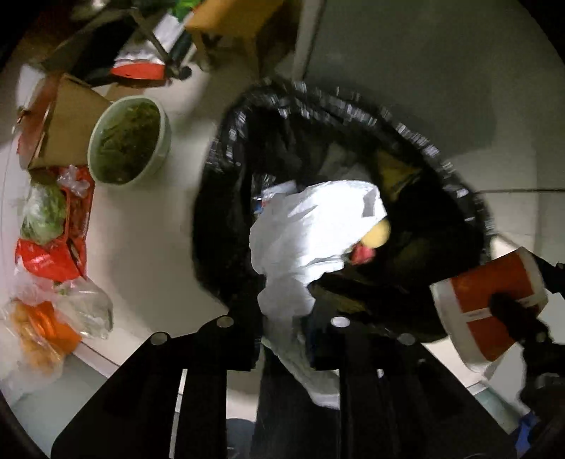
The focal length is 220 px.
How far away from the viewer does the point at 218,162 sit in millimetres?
181

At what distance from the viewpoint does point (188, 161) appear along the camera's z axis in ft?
1.824

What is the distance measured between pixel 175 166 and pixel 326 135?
0.500 m

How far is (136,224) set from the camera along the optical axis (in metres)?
0.563

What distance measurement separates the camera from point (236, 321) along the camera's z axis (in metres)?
0.082

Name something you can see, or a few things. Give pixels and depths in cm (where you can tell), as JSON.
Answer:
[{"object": "cardboard box", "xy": [70, 119]}, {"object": "black bag", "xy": [428, 160], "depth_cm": 18.3}, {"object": "crumpled white tissue", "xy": [310, 229], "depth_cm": 11.5}]

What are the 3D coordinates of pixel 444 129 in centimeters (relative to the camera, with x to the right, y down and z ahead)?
(18.1, -11.3, 17.7)

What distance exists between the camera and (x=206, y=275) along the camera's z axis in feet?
0.617

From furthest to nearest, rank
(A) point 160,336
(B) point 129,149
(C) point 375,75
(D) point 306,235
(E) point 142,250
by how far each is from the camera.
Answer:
(E) point 142,250 → (B) point 129,149 → (C) point 375,75 → (D) point 306,235 → (A) point 160,336

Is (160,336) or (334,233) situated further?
(334,233)

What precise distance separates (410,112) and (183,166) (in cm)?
56.9

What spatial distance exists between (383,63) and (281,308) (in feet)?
0.631

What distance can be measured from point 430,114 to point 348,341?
0.227m

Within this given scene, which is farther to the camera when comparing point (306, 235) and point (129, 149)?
point (129, 149)

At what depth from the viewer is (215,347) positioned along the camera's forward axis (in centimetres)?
6.6

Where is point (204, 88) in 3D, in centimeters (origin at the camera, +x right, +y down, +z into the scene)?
(-24.5, -43.5, 53.2)

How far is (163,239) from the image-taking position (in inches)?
22.58

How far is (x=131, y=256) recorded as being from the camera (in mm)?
571
